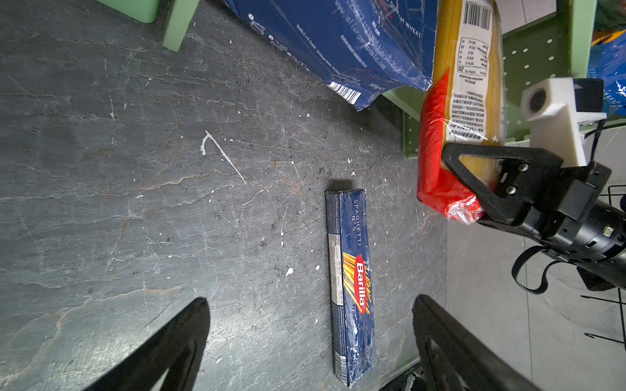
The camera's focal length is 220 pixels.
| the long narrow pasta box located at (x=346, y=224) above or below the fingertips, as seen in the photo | above |
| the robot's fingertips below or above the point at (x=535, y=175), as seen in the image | below |
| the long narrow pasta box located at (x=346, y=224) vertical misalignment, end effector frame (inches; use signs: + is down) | 4 |
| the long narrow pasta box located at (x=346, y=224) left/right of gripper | right |
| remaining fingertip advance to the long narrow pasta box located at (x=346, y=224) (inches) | 8 |
